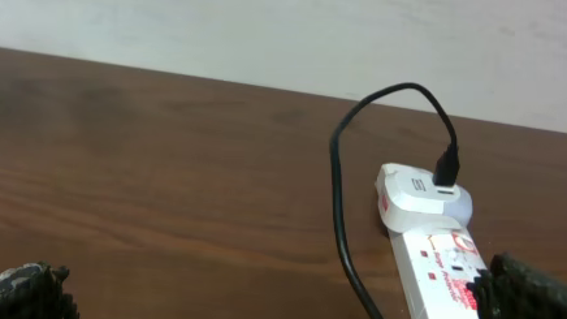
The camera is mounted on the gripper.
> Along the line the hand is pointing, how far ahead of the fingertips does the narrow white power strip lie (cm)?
21.9 cm
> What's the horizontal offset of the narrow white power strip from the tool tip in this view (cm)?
right 13.2 cm
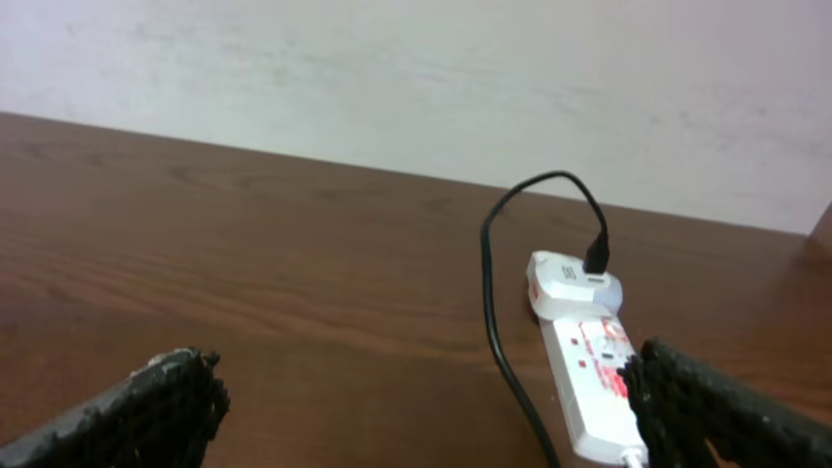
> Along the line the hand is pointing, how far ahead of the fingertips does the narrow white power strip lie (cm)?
21.8 cm
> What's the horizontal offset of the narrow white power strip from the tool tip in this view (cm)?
right 13.2 cm
